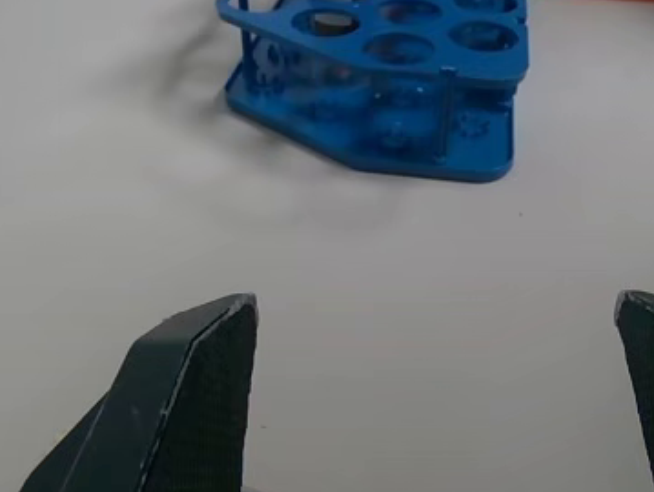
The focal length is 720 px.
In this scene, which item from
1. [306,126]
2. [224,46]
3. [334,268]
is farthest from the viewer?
[224,46]

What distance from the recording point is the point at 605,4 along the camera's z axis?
427mm

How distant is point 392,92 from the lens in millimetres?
311

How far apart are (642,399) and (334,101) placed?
24.4 cm

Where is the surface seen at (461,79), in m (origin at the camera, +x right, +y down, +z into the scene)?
(0.049, -0.060, 0.259)

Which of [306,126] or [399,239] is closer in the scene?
[399,239]

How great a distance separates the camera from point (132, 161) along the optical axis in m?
0.303

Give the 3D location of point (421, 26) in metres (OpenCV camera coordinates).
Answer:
(0.038, -0.088, 0.289)

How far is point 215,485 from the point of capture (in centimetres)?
8.3

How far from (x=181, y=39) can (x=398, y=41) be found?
14.8cm

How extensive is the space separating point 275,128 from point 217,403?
0.782 feet

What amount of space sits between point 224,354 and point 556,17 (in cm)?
38.0

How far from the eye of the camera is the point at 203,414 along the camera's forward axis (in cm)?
8.0

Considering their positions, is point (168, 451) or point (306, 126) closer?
point (168, 451)

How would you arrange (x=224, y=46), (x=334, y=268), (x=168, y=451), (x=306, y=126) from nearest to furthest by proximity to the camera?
(x=168, y=451)
(x=334, y=268)
(x=306, y=126)
(x=224, y=46)

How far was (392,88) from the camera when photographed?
1.013 ft

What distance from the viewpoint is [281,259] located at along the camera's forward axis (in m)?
0.254

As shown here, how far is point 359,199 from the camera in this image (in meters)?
0.281

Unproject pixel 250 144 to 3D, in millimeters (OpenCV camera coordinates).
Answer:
(-32, -43, 310)

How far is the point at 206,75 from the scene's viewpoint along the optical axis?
1.169ft

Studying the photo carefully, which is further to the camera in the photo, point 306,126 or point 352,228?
point 306,126

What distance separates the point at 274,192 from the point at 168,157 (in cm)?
5.2

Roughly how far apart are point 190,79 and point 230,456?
11.40 inches
